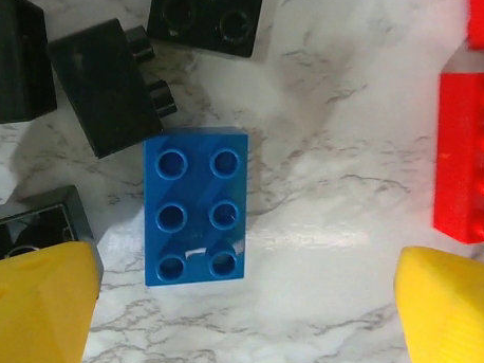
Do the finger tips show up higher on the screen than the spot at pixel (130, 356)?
Yes.
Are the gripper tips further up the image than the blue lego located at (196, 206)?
No.
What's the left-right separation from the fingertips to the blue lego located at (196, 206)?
15 mm left, more or less.
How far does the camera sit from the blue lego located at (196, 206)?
Depth: 125 mm.
